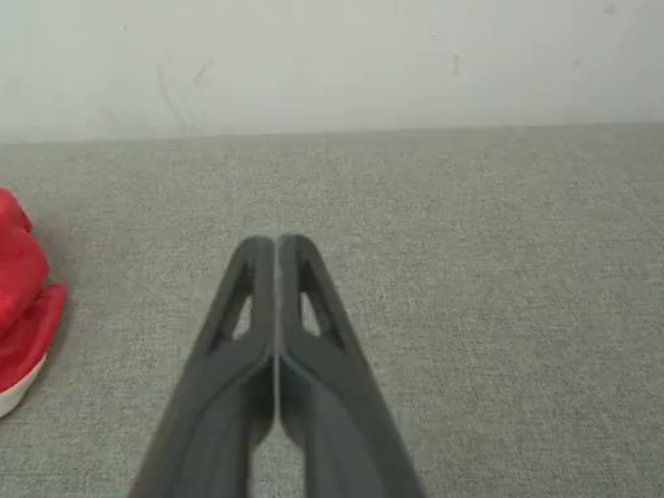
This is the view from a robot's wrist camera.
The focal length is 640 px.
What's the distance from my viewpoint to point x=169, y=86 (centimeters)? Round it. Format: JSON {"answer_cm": 57}
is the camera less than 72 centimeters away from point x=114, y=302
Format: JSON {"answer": true}
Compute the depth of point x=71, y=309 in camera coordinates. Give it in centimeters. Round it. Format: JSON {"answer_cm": 30}
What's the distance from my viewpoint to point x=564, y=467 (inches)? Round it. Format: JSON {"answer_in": 9}
